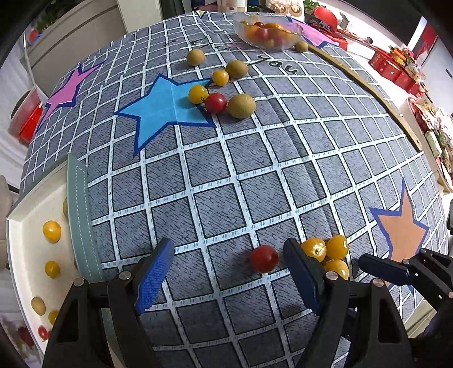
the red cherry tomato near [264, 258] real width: 2.1 cm
